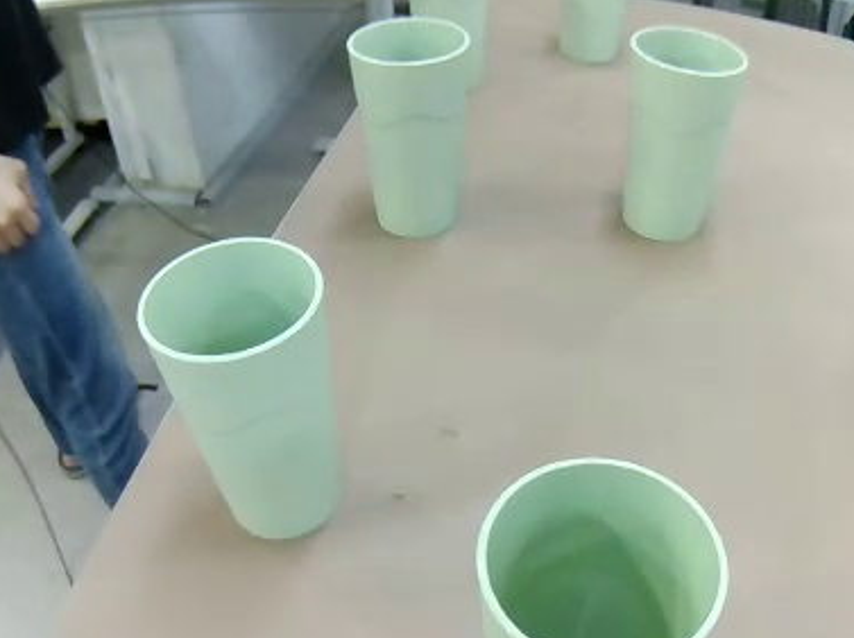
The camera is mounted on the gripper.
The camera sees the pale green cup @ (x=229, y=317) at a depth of 41.8 centimetres.
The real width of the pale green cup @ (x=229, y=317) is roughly 7.5 centimetres.
